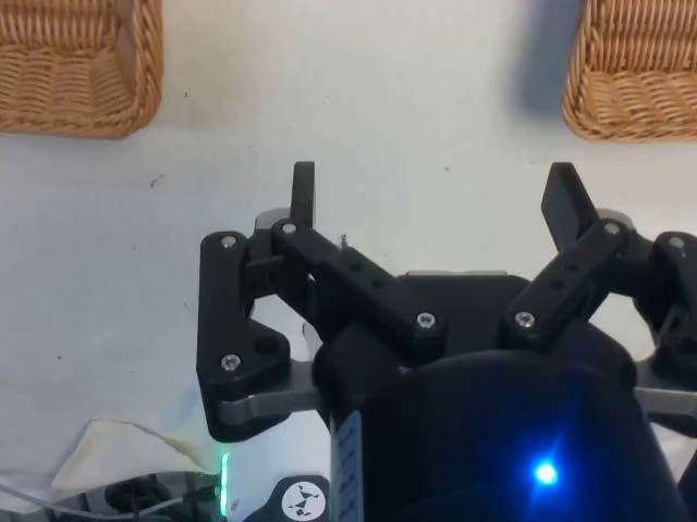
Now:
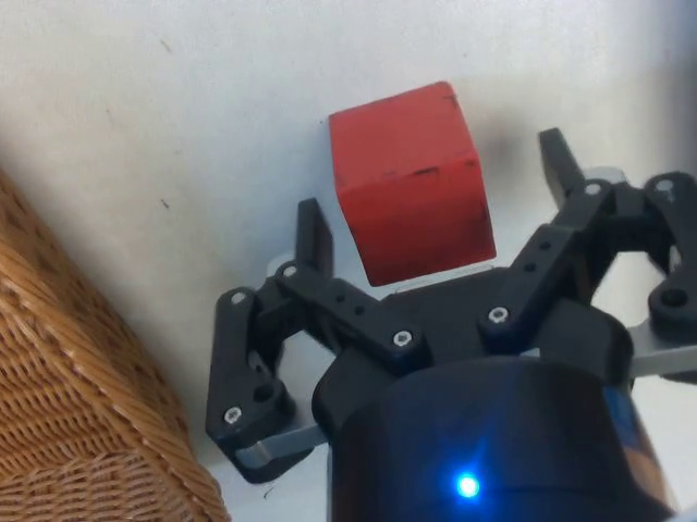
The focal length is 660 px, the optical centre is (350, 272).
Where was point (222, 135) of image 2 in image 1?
out of view
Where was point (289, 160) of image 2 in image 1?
out of view
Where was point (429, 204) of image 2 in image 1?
out of view
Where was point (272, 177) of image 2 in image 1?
out of view
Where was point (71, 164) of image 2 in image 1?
out of view
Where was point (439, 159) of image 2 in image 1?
out of view
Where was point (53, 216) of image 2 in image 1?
out of view
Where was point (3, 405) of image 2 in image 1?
out of view
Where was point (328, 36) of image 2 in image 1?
out of view
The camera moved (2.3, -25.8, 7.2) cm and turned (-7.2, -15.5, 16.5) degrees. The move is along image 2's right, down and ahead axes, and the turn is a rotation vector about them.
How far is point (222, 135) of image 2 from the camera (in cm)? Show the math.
In image 1: out of view, so can't triangulate
Depth by eye ~ 25.8 cm
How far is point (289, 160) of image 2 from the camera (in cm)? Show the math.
In image 1: out of view, so can't triangulate
Depth by eye ~ 26.7 cm
